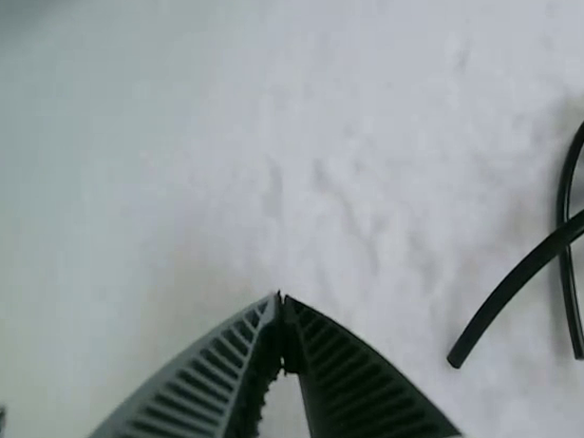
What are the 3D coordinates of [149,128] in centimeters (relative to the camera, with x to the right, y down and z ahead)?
(-6.3, -4.0, 21.2)

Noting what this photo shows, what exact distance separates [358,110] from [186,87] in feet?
0.267

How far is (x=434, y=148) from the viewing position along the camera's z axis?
16.4 centimetres

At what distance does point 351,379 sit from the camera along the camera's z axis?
0.096 m

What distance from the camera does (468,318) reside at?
0.143m

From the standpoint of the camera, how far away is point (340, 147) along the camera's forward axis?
0.578ft

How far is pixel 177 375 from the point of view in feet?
0.312

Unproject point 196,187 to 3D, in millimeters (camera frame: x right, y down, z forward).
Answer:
(-38, -13, 193)

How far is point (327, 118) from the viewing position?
0.181 metres

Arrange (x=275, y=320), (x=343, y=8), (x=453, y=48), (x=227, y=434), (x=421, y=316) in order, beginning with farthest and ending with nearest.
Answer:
(x=343, y=8) → (x=453, y=48) → (x=421, y=316) → (x=275, y=320) → (x=227, y=434)

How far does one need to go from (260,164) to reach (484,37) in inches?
3.65

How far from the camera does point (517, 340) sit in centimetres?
13.6

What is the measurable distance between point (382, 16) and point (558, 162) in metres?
0.086

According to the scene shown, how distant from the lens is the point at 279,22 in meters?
0.203

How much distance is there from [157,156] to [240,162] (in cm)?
4.0

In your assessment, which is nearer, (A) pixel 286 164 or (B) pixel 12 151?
(A) pixel 286 164

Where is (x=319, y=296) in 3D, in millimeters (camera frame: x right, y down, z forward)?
(9, 26, 160)

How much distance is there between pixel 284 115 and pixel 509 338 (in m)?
0.112

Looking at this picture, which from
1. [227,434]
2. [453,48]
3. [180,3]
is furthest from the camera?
[180,3]

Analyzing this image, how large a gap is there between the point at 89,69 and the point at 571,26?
21.0 cm

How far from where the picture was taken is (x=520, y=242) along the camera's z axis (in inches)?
5.70

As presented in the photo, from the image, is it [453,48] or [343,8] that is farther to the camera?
[343,8]

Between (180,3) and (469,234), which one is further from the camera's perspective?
(180,3)
